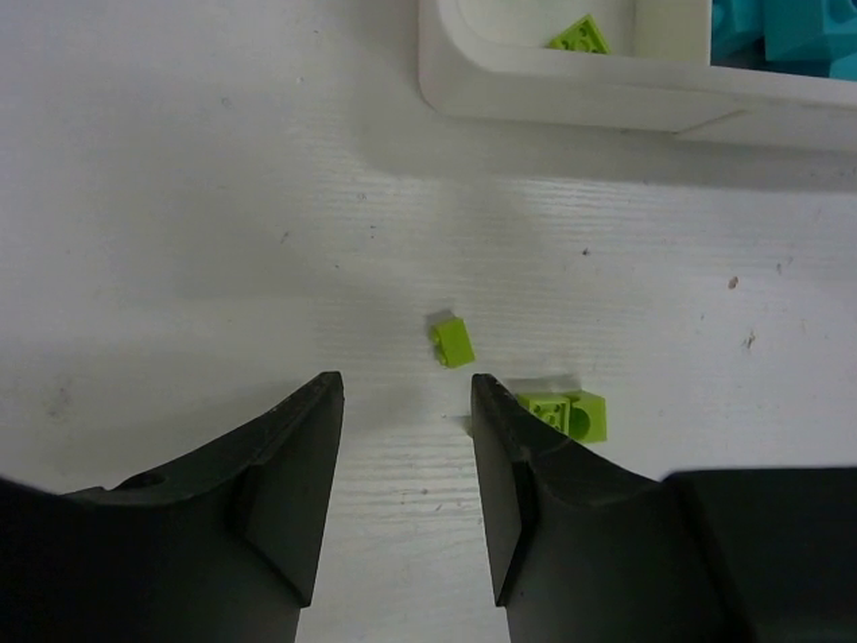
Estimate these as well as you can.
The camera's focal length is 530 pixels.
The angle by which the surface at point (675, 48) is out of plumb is 1°.
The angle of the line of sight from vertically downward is 15°.
